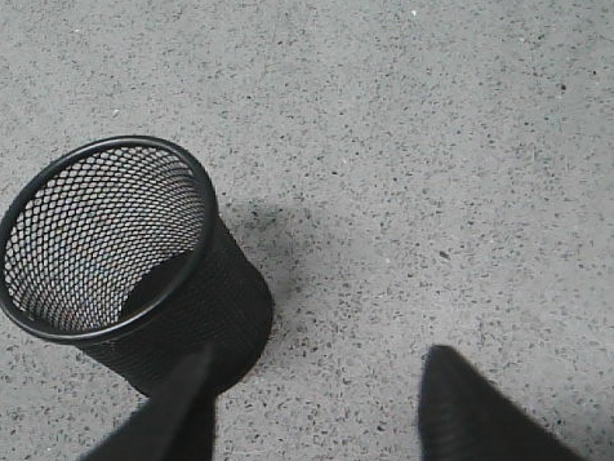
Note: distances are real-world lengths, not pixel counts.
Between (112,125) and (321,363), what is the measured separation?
0.709ft

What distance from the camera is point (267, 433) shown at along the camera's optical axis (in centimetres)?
28.5

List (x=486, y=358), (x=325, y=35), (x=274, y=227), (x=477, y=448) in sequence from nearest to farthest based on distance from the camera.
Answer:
1. (x=477, y=448)
2. (x=486, y=358)
3. (x=274, y=227)
4. (x=325, y=35)

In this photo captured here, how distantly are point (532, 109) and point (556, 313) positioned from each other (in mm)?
119

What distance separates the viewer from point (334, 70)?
0.39 metres

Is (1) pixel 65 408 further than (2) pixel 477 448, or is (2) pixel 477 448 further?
(1) pixel 65 408

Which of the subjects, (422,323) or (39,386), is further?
(39,386)

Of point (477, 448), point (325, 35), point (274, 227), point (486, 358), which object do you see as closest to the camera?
point (477, 448)

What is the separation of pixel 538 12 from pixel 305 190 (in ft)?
0.58

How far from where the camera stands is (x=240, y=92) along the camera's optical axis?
0.40 m

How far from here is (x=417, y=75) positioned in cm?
37.2

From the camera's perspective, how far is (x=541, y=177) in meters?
0.32

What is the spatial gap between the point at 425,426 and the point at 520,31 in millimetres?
310

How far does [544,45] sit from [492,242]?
0.434 feet

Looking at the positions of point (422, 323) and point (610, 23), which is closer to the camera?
point (422, 323)

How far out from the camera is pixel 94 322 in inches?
11.95

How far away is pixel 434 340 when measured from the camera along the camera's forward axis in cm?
28.9

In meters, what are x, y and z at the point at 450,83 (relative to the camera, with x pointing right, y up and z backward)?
(0.083, 0.085, -0.363)

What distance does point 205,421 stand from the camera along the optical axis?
0.12m

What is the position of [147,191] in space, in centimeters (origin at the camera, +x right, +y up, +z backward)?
(-7.2, 1.8, -28.9)

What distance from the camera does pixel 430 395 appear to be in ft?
0.39

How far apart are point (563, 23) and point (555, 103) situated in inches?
2.39

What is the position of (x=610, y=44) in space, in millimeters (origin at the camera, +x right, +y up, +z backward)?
(170, 104, -351)
